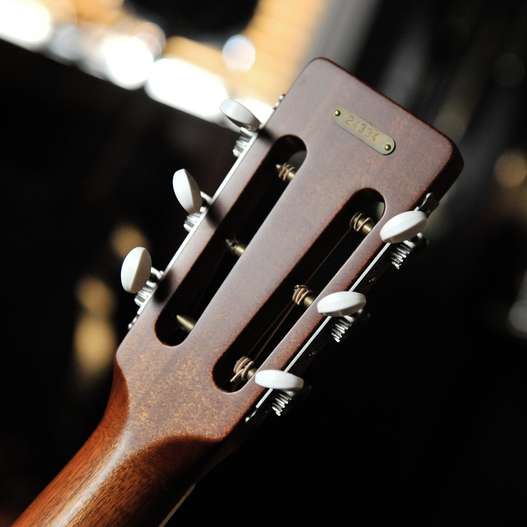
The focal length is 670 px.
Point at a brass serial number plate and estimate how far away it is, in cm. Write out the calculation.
Pixel: (363, 130)
Edge pixels: (333, 110), (393, 150)
Span in pixels = sqrt((393 - 333)**2 + (150 - 110)**2) = 72 px
True span ~ 2.6 cm
Depth = focal length * true span / span in pixels = 670 * 2.6 / 72 = 24.2 cm
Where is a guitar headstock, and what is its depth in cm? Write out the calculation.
Pixel: (282, 252)
Edge pixels: (145, 439), (396, 104)
Span in pixels = sqrt((396 - 145)**2 + (439 - 104)**2) = 419 px
True span ~ 15.4 cm
Depth = focal length * true span / span in pixels = 670 * 15.4 / 419 = 24.6 cm
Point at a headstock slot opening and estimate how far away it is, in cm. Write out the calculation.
Pixel: (228, 229)
Edge pixels: (162, 341), (296, 137)
Span in pixels = sqrt((296 - 162)**2 + (341 - 137)**2) = 244 px
True span ~ 9.6 cm
Depth = focal length * true span / span in pixels = 670 * 9.6 / 244 = 26.4 cm
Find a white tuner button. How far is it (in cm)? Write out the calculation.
Pixel: (278, 380)
Edge pixels: (254, 376), (303, 384)
Span in pixels = sqrt((303 - 254)**2 + (384 - 376)**2) = 50 px
True span ~ 1.7 cm
Depth = focal length * true span / span in pixels = 670 * 1.7 / 50 = 22.8 cm
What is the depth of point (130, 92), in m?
0.34
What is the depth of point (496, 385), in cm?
30.8
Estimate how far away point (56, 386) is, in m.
0.32
